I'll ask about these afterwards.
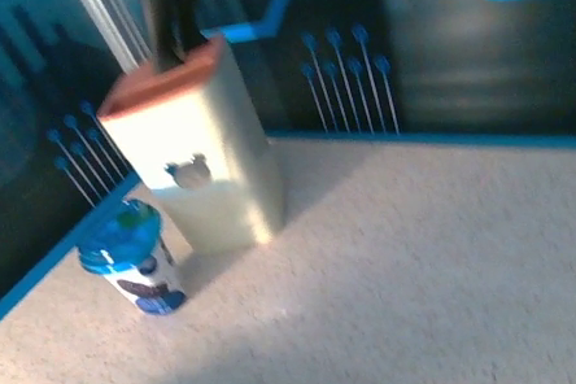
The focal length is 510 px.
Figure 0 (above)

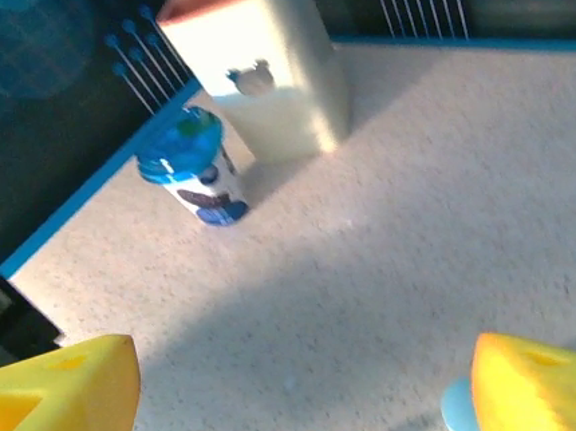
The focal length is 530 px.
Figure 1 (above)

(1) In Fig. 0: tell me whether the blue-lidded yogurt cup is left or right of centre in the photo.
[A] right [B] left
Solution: [B]
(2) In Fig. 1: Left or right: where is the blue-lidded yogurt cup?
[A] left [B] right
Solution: [A]
